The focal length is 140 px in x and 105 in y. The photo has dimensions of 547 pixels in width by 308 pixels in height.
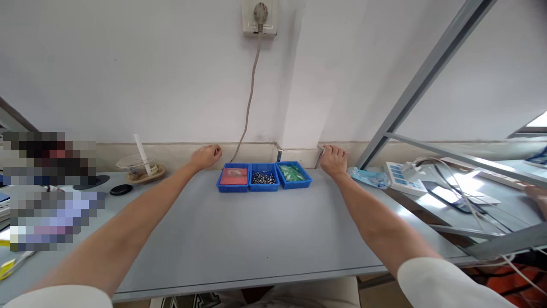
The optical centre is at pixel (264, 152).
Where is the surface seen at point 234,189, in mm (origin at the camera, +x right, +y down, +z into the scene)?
(-98, 159, 438)

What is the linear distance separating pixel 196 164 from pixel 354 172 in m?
0.60

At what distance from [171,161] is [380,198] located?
0.86 meters

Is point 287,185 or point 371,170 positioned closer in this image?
point 287,185

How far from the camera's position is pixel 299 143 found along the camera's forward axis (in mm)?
530

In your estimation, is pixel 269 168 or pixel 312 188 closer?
pixel 312 188

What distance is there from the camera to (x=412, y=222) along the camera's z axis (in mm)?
371

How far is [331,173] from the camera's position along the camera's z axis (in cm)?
50.7

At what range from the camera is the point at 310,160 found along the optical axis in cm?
58.9

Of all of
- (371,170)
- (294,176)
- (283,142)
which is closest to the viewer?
(294,176)

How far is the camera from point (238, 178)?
1.447 ft

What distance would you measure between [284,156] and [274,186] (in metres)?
0.19

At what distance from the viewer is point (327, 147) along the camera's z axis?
0.50 meters

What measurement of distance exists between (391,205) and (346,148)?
346 millimetres

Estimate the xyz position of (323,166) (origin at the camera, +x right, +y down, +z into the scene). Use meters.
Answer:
(0.229, 0.073, 0.517)

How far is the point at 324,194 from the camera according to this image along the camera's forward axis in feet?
1.44

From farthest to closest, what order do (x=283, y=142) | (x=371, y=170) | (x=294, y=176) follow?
(x=371, y=170) → (x=283, y=142) → (x=294, y=176)

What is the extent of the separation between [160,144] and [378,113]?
35.95 inches

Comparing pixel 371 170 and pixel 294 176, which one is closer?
pixel 294 176

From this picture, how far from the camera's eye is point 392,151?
2.633 feet

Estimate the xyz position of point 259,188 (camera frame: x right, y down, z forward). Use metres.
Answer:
(-0.015, 0.154, 0.435)

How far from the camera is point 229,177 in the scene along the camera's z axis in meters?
0.44

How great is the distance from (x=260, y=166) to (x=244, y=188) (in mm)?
154
